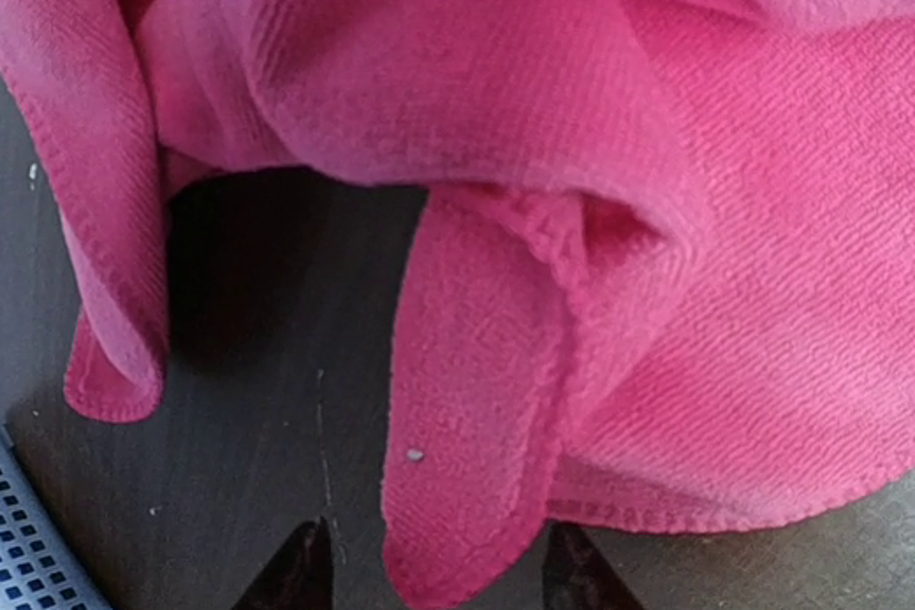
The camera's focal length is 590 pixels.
Operator: if the hand moves 0.93 cm straight ahead, does it still fall short of the pink towel seen at (x=664, y=43)
True or false?
Robot: True.
Operator: Horizontally speaking, is the pink towel seen at (x=664, y=43) right of the tool tip? True or false?
Robot: True.
Operator: In the robot's wrist image, does the tool tip move up or down to aim at the pink towel seen at (x=664, y=43)?
Robot: Up.
